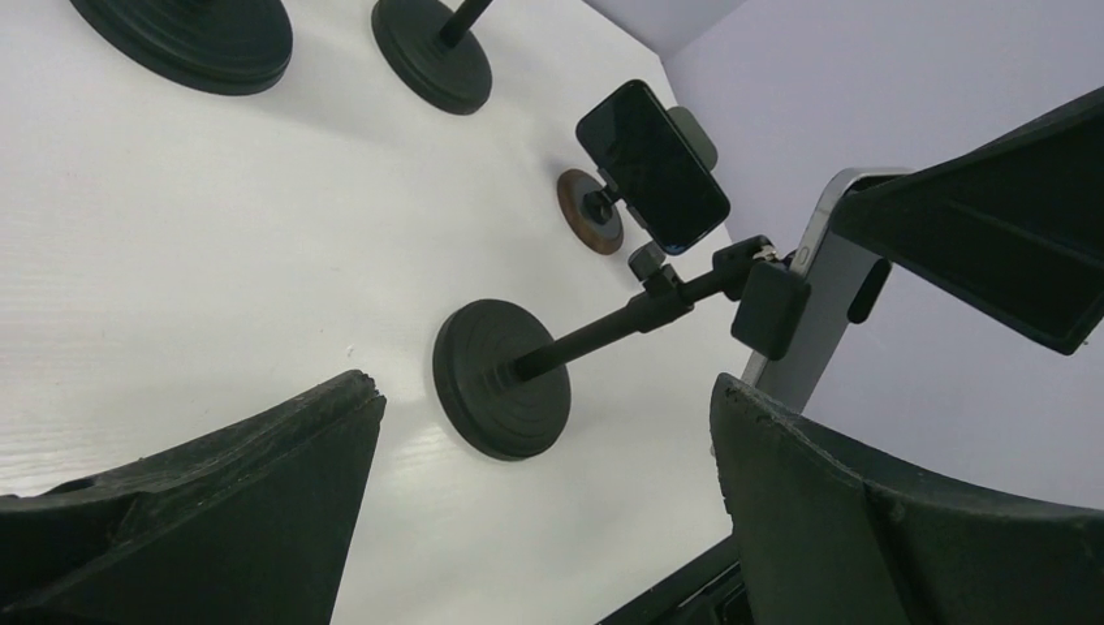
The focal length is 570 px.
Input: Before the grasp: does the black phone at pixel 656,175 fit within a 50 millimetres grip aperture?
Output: no
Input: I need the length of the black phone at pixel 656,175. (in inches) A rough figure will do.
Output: About 6 inches, I think.
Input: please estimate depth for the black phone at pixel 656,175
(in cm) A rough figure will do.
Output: The camera is 50 centimetres from the black phone at pixel 656,175.
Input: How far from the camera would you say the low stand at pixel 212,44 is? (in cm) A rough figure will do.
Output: About 31 centimetres.
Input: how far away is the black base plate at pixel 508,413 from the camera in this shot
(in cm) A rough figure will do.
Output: The camera is 37 centimetres from the black base plate at pixel 508,413.
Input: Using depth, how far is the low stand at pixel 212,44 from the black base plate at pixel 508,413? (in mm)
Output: My estimate is 272 millimetres.
